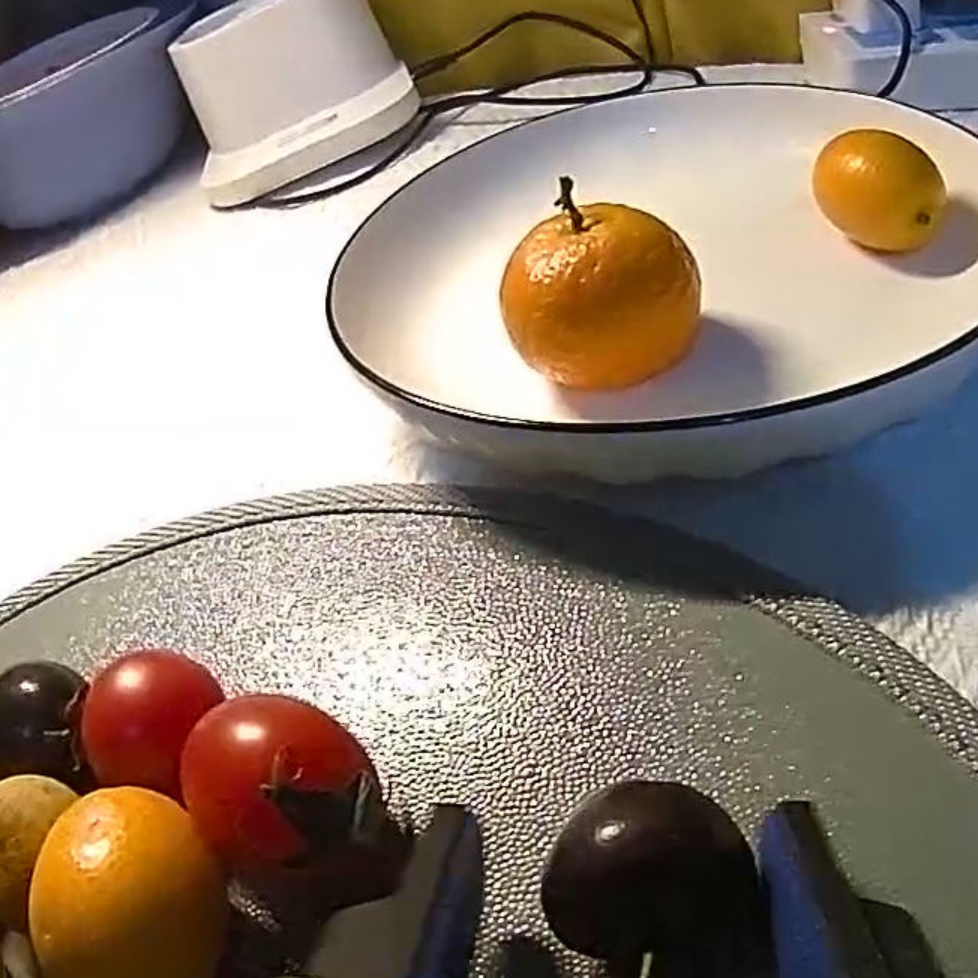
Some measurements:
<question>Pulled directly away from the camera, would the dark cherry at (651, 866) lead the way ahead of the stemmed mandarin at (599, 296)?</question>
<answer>no</answer>
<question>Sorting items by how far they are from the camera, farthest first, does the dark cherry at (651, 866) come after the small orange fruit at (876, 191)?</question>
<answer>yes</answer>
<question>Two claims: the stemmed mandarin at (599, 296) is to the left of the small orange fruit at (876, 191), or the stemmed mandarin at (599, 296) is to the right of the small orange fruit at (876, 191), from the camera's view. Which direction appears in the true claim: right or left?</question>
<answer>left</answer>
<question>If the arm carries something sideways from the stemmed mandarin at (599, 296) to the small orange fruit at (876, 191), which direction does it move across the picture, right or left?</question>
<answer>right</answer>
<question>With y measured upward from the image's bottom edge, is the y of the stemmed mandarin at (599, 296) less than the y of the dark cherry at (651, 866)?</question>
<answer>no</answer>
